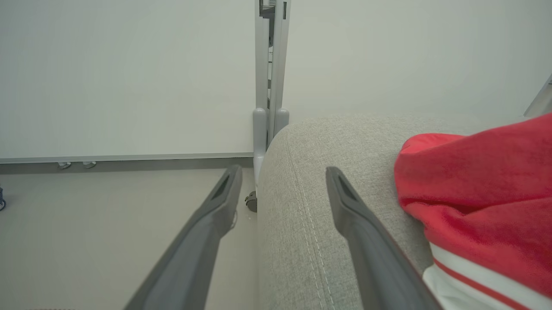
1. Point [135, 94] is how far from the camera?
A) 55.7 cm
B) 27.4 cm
A
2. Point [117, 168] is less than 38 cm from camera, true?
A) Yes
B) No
B
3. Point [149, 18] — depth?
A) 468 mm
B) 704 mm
A
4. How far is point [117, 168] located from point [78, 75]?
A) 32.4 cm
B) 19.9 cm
A
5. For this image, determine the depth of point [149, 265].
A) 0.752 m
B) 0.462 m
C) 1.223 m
B
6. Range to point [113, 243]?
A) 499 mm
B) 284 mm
A
